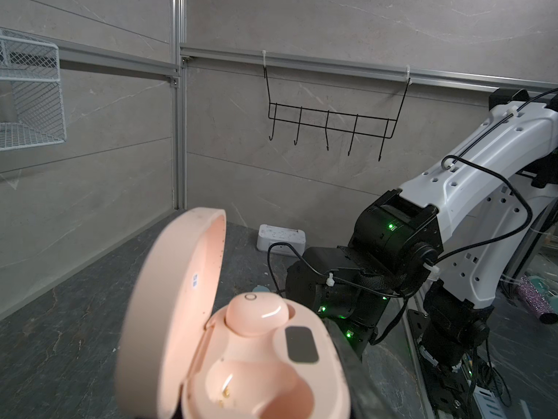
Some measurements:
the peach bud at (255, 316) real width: 0.014 metres.
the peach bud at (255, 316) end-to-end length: 0.021 metres.
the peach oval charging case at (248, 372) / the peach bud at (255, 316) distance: 0.016 metres.
